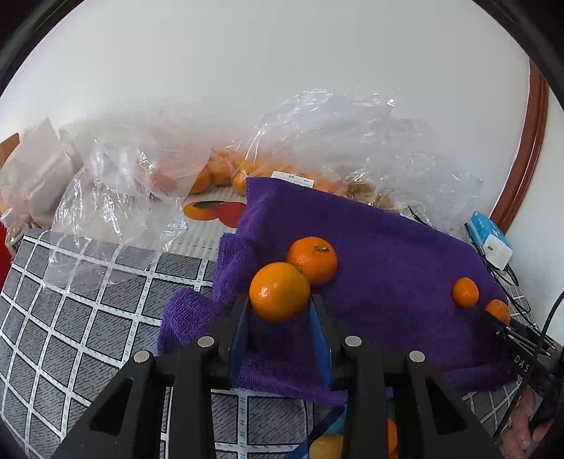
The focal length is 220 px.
> How far is pixel (283, 424) from me, looking through this camera?
A. 10 centimeters B. 19 centimeters C. 36 centimeters D. 69 centimeters
A. 10 centimeters
> Find the depth of pixel (318, 216).
A. 3 centimeters B. 6 centimeters C. 12 centimeters D. 24 centimeters
D. 24 centimeters
> Tell me the distance from the viewpoint to pixel (361, 100).
A. 21 centimeters B. 12 centimeters
A. 21 centimeters
> Distance to pixel (431, 132) exceeds distance to pixel (269, 395) by how much?
A. 19 centimeters B. 5 centimeters C. 9 centimeters D. 2 centimeters
A. 19 centimeters
> How far does pixel (318, 216) sit from pixel (283, 424)?
A. 45 centimeters B. 21 centimeters
B. 21 centimeters
> Quick one: depth of pixel (405, 200)?
A. 27 centimeters B. 45 centimeters C. 17 centimeters D. 10 centimeters
A. 27 centimeters
> what depth is pixel (454, 295) at
A. 30 centimeters B. 12 centimeters C. 8 centimeters D. 19 centimeters
D. 19 centimeters
